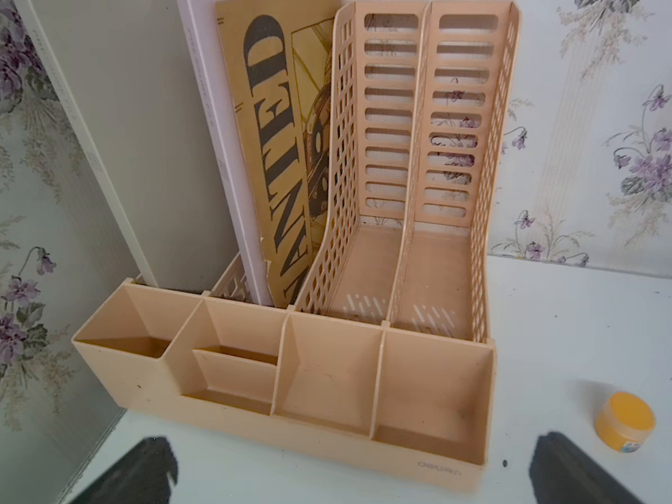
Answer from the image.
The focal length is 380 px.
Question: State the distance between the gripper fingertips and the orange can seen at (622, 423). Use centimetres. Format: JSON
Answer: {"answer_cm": 30.5}

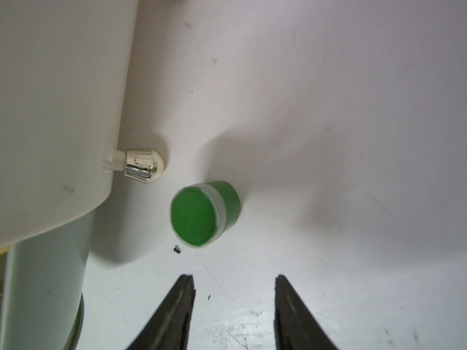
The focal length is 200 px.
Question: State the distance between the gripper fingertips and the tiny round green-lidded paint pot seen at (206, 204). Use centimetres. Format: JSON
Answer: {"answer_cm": 3.9}

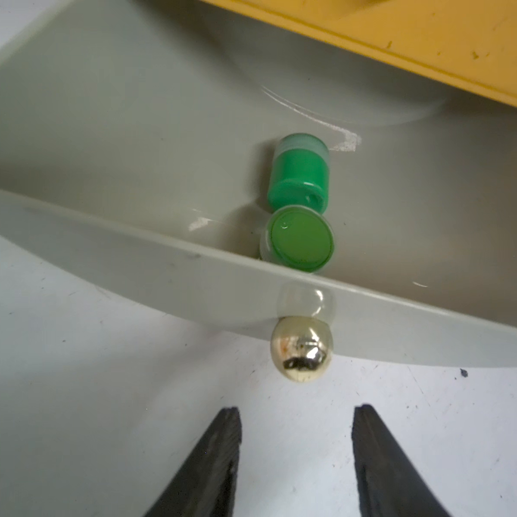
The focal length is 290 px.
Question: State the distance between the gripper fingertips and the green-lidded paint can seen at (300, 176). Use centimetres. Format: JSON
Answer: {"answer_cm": 10.4}

